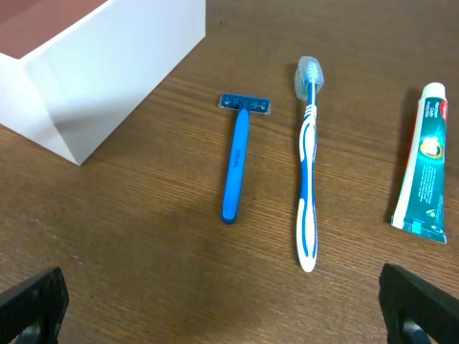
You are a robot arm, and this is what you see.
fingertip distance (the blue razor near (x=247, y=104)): 0.19 m
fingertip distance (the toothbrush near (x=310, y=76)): 0.22 m
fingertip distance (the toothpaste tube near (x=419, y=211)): 0.18 m
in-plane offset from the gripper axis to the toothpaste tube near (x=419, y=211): right 0.14 m, down 0.04 m
